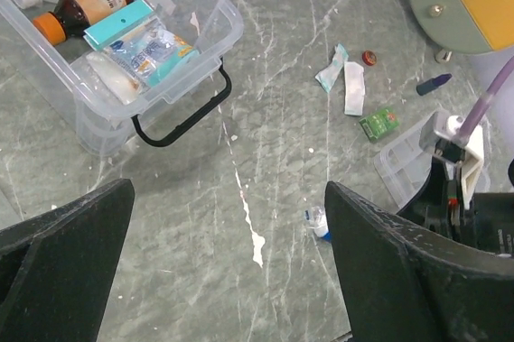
Suppose a light puff of air blows the black latch slightly toward the camera's right. Do the black latch and the brown bottle located at (85, 6) end up closer together or further apart?
A. further apart B. closer together
A
If someone who confuses left with right were asked to point at the object on the left here, which would they point at, the black latch or the green packet located at (378, 124)?
A. the black latch B. the green packet
B
If the white-and-blue wrapped roll were moved across to the opposite side of the gripper, which way would it go in the image, right or left?
A. right B. left
B
If the two objects were actually the same size, which would look bigger in the image, the green packet located at (378, 124) or the black latch?
A. the black latch B. the green packet
A
With focus locked on the brown bottle located at (85, 6), does the green packet located at (378, 124) sit in front of the focus or behind the focus?
A. in front of the focus B. behind the focus
B
To make space for a caption beside the brown bottle located at (85, 6), away from the white-and-blue wrapped roll, should the image be padded on the left or right edge?
A. right B. left
B
